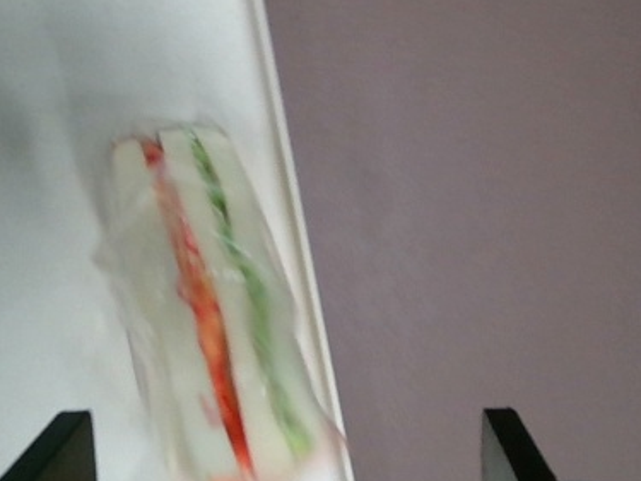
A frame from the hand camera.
| real distance the spot at pixel column 537, row 24 to the spot at pixel column 183, row 216 | 19 cm |
| less depth (the spot at pixel column 264, row 86 vs the spot at pixel column 399, row 409) | the spot at pixel column 264, row 86 |
| the spot at pixel column 404, row 432 camera distance | 33 cm |
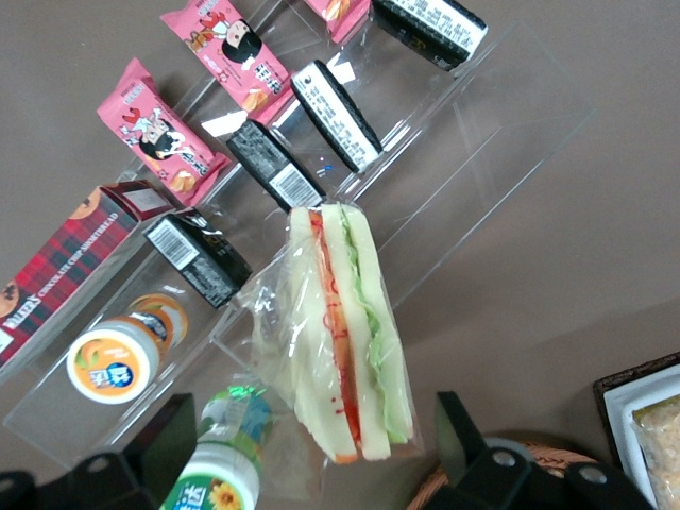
| real distance the spot at pixel column 258, row 474 to the spot at pixel column 26, row 414 | 40 cm |
| less depth (the spot at pixel column 258, row 474 vs the spot at pixel column 304, row 415) | the spot at pixel column 304, row 415 |
| the spot at pixel column 568, row 305 camera distance | 44 cm |
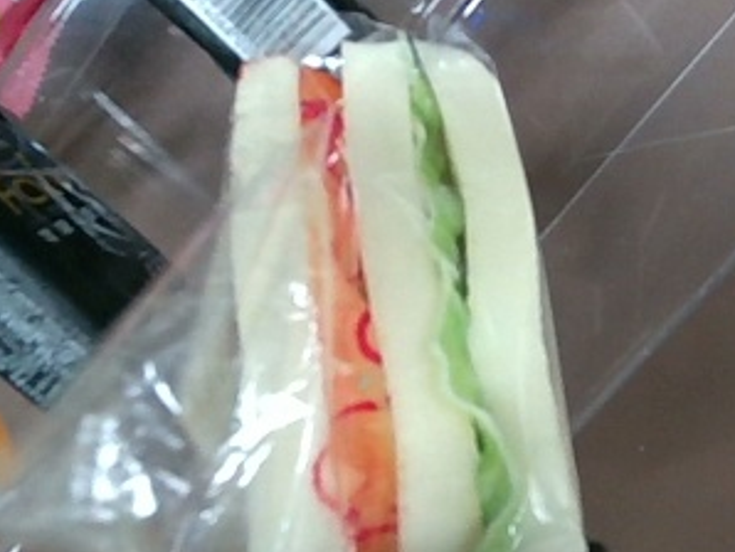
| real distance the spot at pixel column 455, row 259 to the spot at pixel column 136, row 365 | 6 cm |
| less depth (the spot at pixel column 356, row 190 vs the spot at pixel column 38, row 171) | the spot at pixel column 356, row 190 |
| the spot at pixel column 649, row 444 camera distance | 36 cm |
